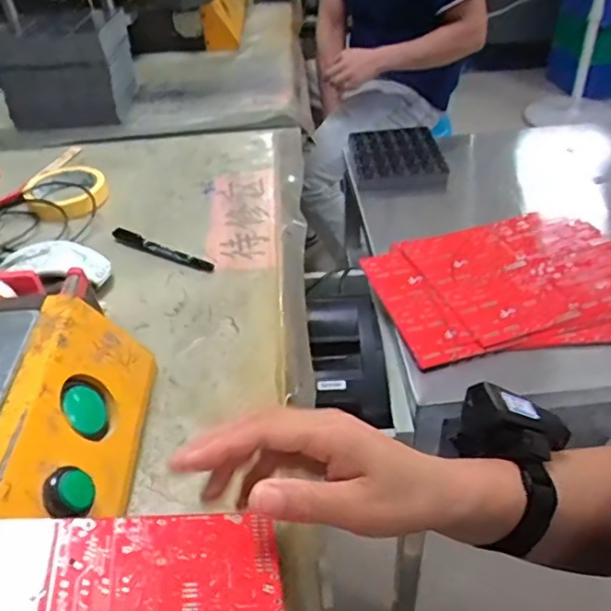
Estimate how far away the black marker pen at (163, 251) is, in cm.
63.2
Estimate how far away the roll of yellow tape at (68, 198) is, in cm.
72.2
